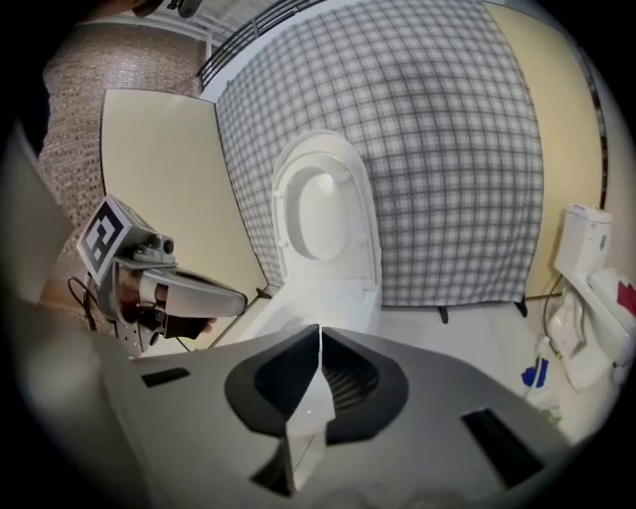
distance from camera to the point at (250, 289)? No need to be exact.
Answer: about 1.23 m
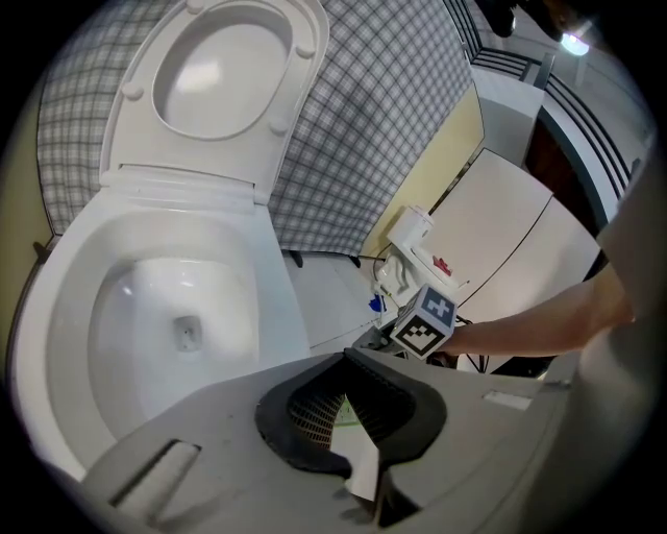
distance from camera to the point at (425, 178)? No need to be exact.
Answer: about 1.02 m
